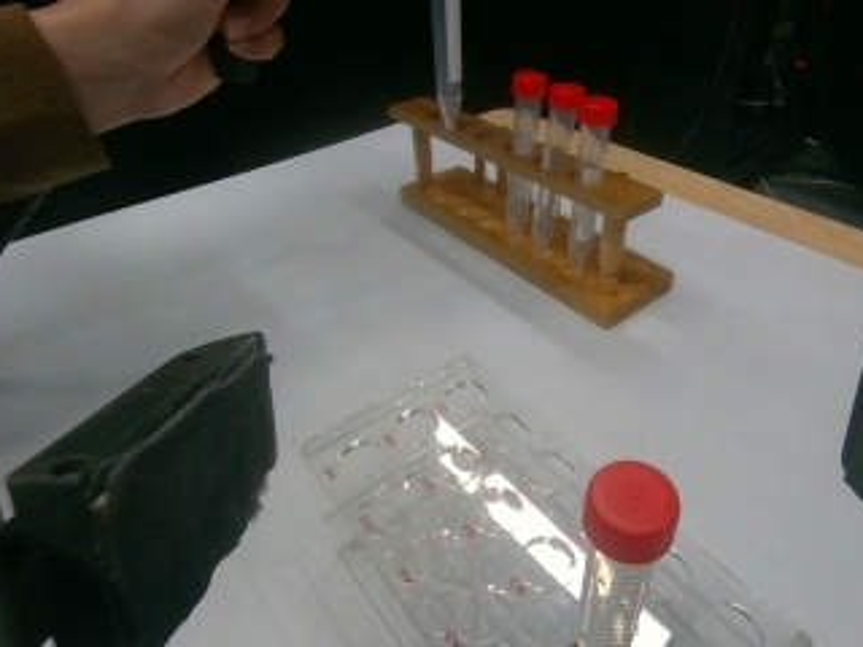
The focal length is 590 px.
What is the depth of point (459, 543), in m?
0.185
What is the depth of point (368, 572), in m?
0.247
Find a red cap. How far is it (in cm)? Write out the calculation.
Position in the image: (632, 510)
Edge pixels: (624, 563), (638, 461)
Size in pixels = √((638 - 624)² + (563 - 461)²) = 103 px
Actual size ≈ 2.2 cm
Distance from the camera = focal length × actual size / size in pixels = 590 × 2.2 / 103 = 12.6 cm
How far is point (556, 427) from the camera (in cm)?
31.3
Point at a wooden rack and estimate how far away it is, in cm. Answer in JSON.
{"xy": [457, 198], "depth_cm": 49.1}
